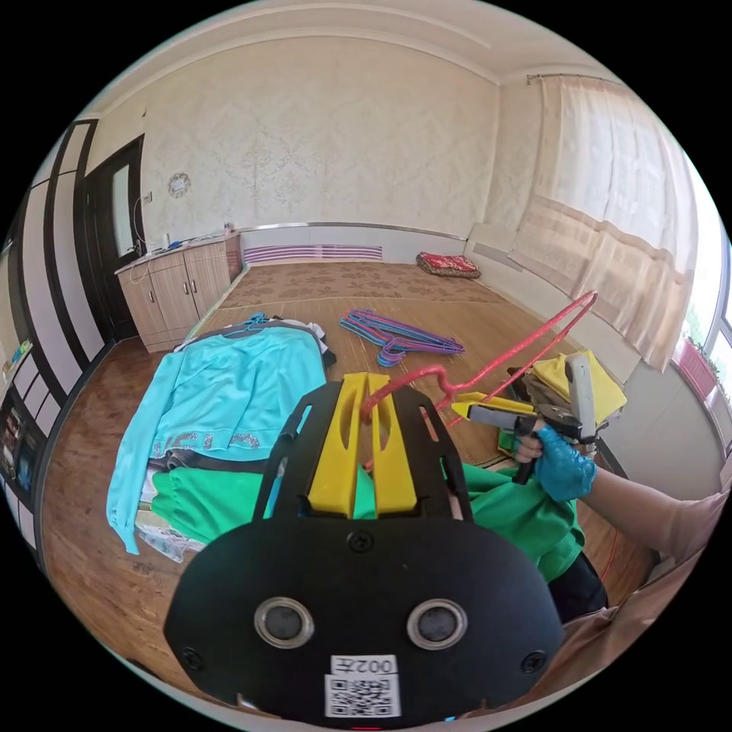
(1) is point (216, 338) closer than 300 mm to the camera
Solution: no
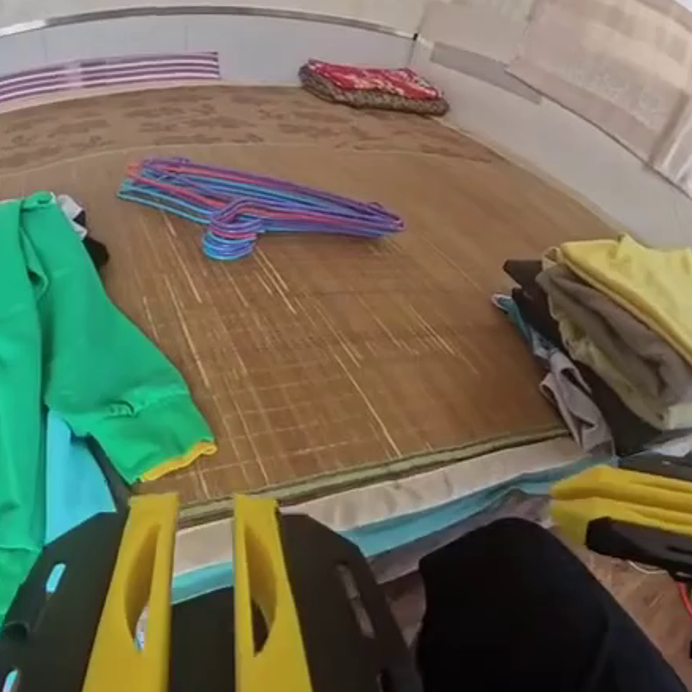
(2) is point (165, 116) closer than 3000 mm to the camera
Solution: yes
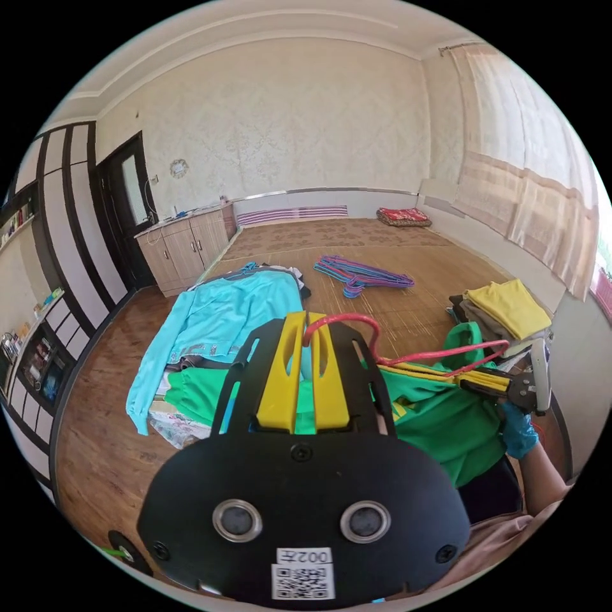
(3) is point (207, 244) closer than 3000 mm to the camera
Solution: yes
